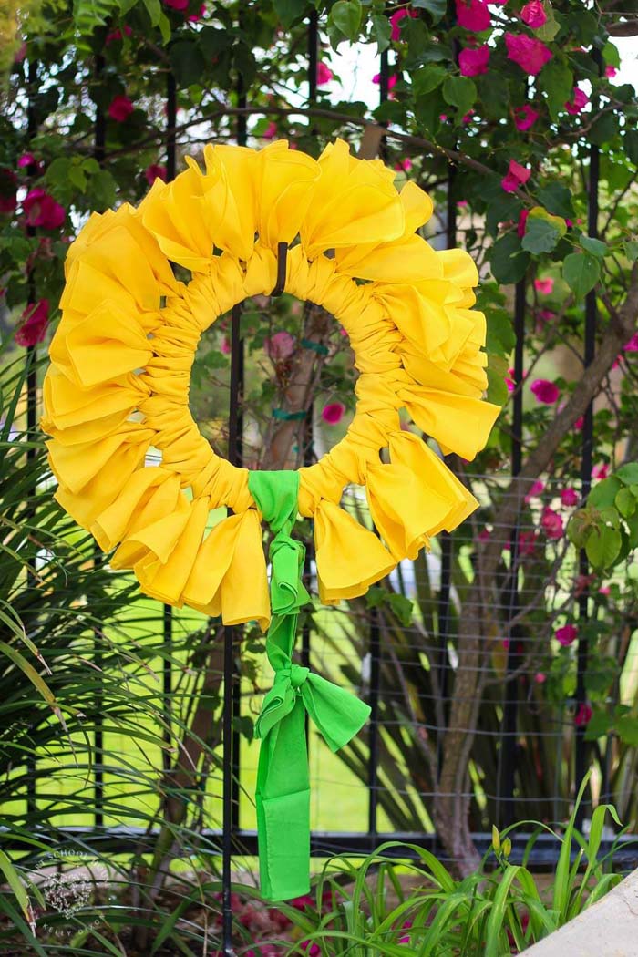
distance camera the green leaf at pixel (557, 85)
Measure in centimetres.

264.5

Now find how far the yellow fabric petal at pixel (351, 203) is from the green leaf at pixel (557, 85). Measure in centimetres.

66.7

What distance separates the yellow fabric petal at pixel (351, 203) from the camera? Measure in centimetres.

214.4

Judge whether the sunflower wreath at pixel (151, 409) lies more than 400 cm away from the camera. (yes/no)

no

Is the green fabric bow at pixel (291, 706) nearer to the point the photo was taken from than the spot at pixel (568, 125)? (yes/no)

yes

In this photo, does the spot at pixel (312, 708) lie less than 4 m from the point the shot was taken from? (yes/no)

yes

